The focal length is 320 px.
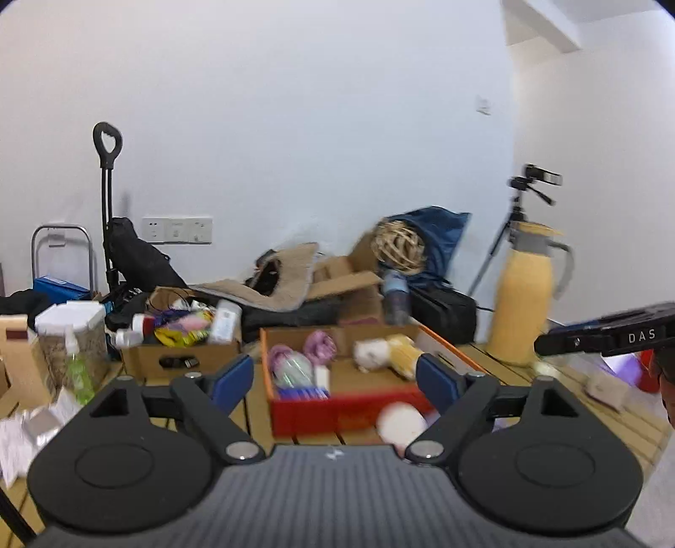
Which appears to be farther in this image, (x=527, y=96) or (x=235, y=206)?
(x=527, y=96)

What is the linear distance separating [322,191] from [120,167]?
751 millimetres

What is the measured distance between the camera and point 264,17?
2.838ft

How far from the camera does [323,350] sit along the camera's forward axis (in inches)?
21.72

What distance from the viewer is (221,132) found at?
94.7 cm

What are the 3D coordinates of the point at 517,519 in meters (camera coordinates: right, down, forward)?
(0.031, 0.041, 0.035)

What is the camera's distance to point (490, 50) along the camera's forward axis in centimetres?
118.7

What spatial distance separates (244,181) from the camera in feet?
3.33

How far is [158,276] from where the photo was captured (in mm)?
774

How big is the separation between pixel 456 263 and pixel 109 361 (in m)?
1.34

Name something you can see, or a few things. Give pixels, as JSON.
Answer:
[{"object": "orange-edged box", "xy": [270, 367]}]

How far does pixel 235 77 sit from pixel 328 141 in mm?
424

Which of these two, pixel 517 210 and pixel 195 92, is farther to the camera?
pixel 517 210

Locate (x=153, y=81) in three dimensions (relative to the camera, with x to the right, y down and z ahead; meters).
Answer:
(-0.650, -0.710, 0.810)

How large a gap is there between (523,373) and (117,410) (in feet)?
2.29

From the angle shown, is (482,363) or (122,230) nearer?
(482,363)

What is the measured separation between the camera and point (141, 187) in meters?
0.90

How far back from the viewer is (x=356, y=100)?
106.3cm
